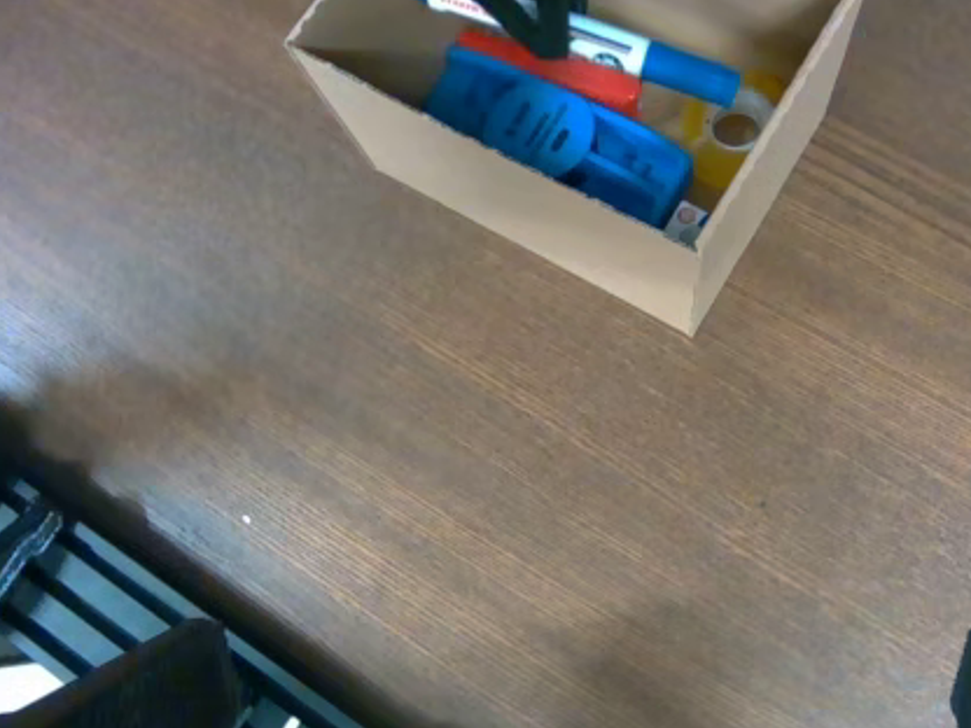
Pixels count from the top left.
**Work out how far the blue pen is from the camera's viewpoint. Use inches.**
11.7 in

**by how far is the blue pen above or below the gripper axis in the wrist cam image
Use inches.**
up 2.7 in

